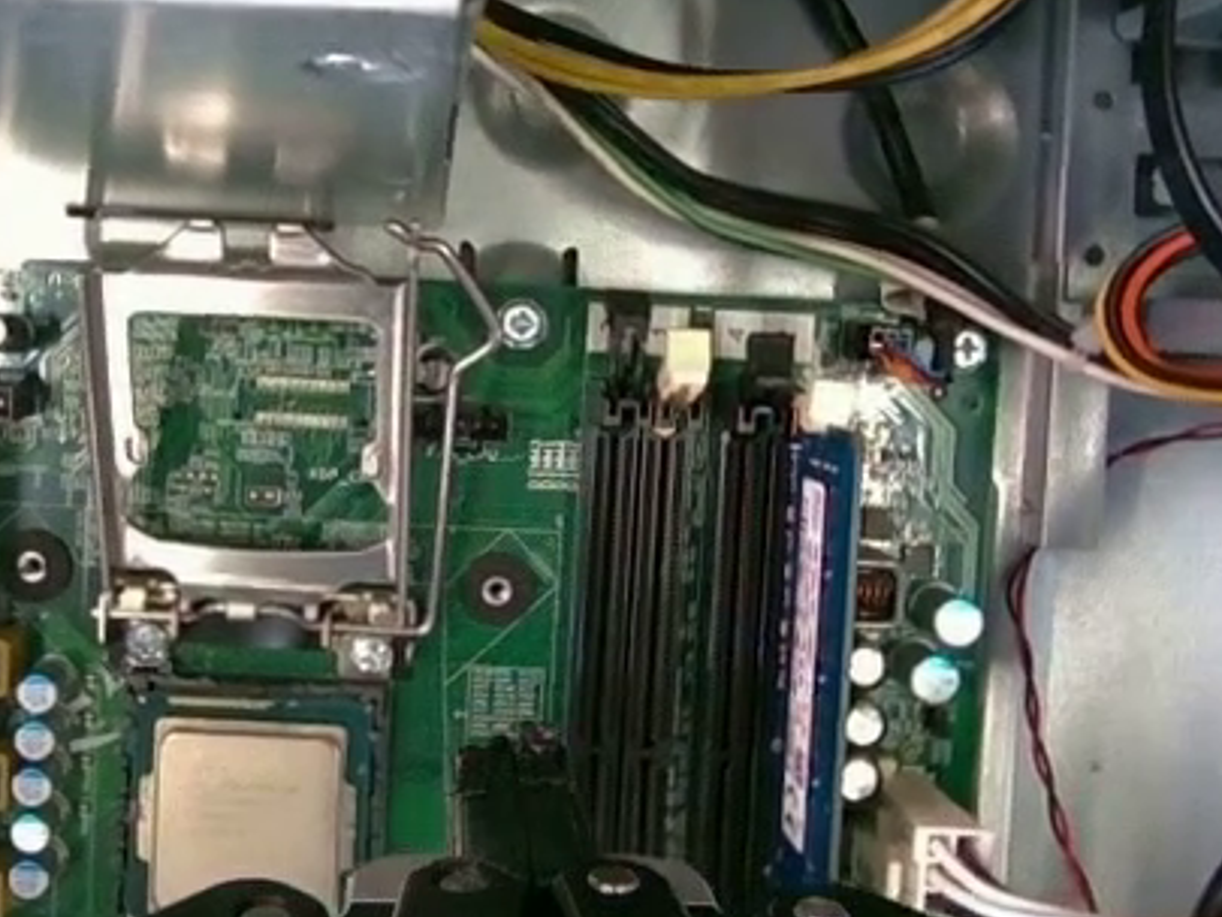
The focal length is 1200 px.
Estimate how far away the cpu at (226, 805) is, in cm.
18.8
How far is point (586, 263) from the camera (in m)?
0.204
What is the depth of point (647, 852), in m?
0.191
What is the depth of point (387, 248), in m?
0.193
